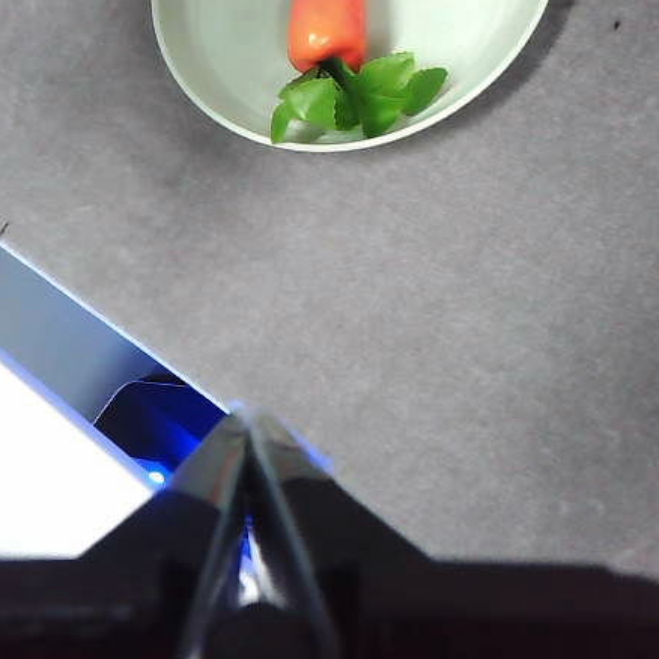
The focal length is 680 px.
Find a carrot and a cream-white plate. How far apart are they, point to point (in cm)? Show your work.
Carrot: pixel (325, 26), depth ≈ 31.5 cm
Cream-white plate: pixel (456, 0), depth ≈ 34.2 cm
Offset across the image ≈ 7.2 cm
Depth offset = 34.2 − 31.5 = 2.7 cm
Straight-line distance = √(offset across the image² + depth offset²) = √(7.2² + 2.7²) = 7.7 cm
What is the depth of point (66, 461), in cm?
34.8
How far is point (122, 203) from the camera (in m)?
0.370
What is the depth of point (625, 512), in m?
0.281
